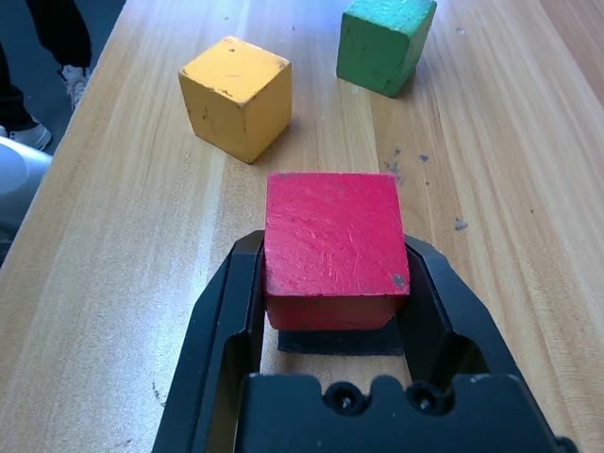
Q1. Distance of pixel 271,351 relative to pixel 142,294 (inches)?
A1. About 2.3 in.

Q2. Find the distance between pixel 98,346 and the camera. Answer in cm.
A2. About 14.4 cm.

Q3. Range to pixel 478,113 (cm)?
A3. About 21.3 cm.

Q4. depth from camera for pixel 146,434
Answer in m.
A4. About 0.129 m.

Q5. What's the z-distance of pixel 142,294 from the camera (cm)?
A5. About 15.6 cm.

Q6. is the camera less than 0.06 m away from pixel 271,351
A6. Nope.

